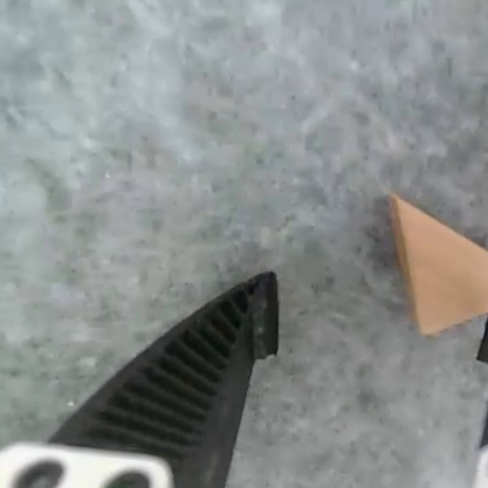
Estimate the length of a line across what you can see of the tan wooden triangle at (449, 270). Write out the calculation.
True size ≈ 2.4 cm
Edge pixels: (417, 324), (468, 240)
Size in the image = sqrt((468 - 417)^2 + (324 - 240)^2) = 98 px
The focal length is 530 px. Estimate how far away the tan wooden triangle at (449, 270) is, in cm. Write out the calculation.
Depth = focal length * true size / size in the image = 530 * 2.4 / 98 = 13.0 cm
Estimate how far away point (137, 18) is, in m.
0.103
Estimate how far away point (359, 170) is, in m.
0.121
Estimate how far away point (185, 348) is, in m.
0.097
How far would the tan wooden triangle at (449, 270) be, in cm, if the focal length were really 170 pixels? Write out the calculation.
Depth = focal length * true size / size in the image = 170 * 2.4 / 98 = 4.2 cm
